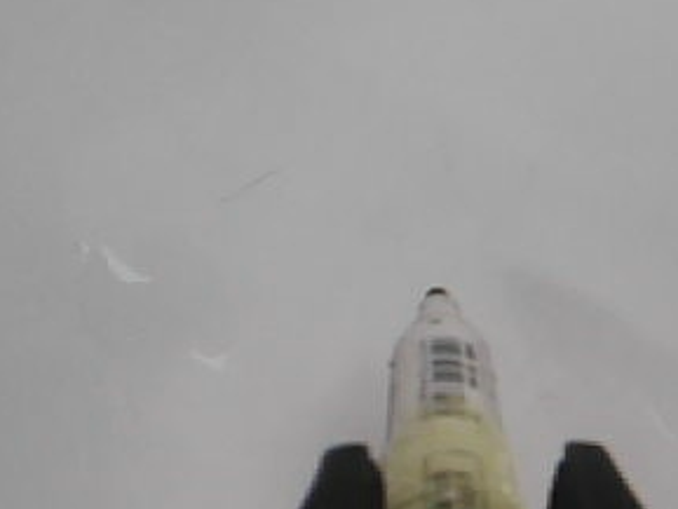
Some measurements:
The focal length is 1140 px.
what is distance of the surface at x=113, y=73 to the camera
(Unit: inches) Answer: 11.0 inches.
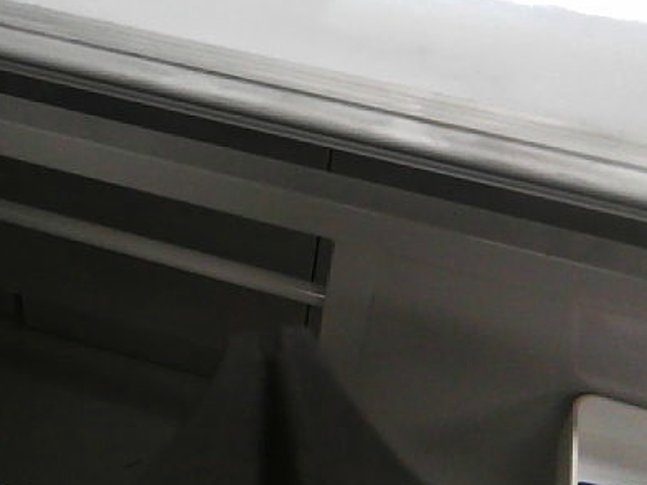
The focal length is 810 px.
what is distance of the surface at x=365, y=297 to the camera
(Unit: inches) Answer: 13.7 inches.
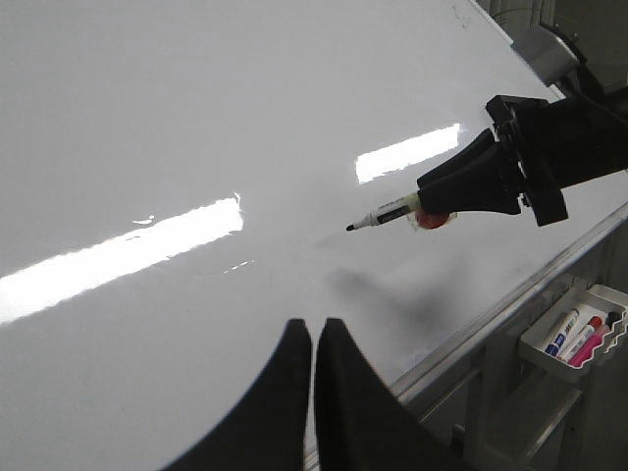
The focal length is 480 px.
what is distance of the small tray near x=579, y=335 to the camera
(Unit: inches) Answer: 28.4 inches.
